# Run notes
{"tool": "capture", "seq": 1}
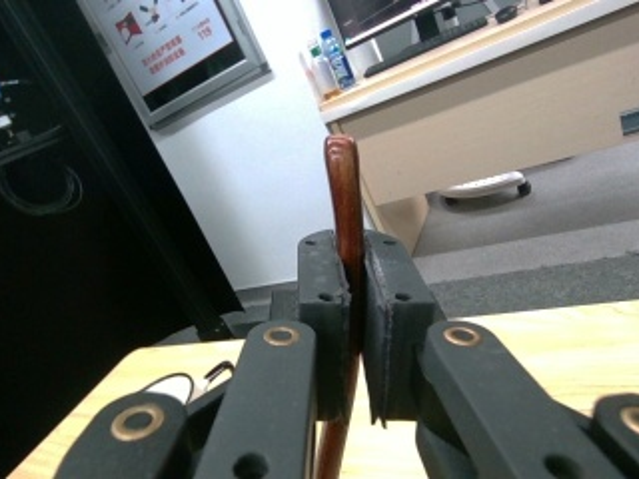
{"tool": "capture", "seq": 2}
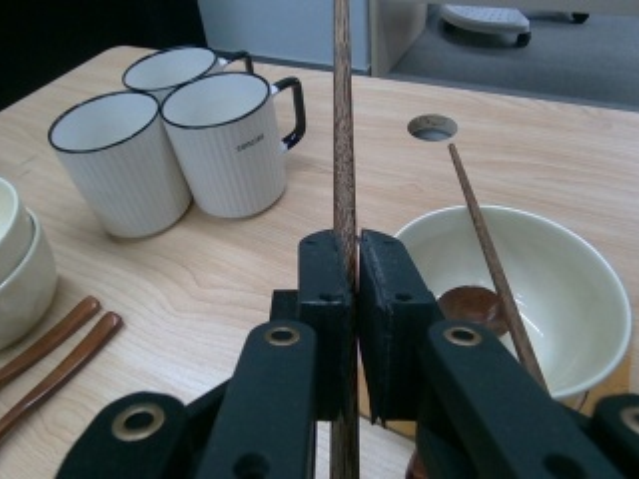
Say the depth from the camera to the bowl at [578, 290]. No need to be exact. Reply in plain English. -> About 24 cm.
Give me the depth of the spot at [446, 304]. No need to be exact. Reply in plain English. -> It's roughly 26 cm from the lens.
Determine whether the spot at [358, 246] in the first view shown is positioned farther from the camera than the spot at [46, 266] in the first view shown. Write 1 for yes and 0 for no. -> 0
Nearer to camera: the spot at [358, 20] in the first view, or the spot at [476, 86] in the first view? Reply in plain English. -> Closer: the spot at [476, 86] in the first view
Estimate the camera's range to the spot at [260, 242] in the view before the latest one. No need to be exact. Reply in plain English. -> The depth is 186 cm.
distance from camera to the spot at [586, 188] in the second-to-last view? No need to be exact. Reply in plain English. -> Roughly 166 cm from the viewpoint.
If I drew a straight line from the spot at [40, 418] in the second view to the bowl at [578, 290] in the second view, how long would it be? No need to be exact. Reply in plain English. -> 33 cm
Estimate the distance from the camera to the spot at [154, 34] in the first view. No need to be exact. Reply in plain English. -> Looks like 154 cm.
